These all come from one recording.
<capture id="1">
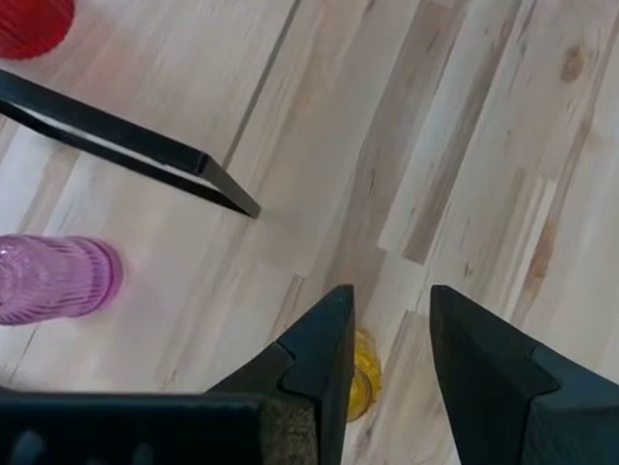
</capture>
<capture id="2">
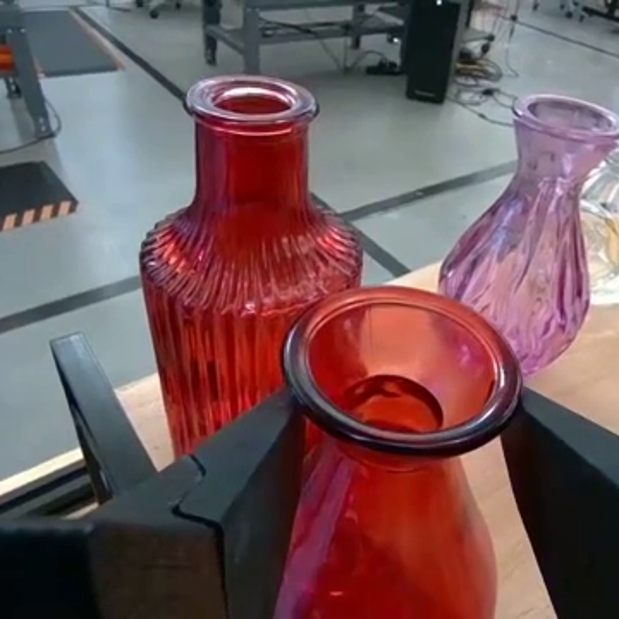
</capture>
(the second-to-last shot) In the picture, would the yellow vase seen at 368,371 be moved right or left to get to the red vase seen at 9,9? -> left
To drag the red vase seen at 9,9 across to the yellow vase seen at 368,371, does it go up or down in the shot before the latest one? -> down
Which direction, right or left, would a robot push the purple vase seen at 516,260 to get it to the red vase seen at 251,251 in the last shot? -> left
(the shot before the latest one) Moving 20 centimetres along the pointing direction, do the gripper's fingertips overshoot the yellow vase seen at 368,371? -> yes
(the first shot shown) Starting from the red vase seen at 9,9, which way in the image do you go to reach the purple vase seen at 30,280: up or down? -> down
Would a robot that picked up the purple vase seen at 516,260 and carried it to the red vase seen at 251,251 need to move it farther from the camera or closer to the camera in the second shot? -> closer
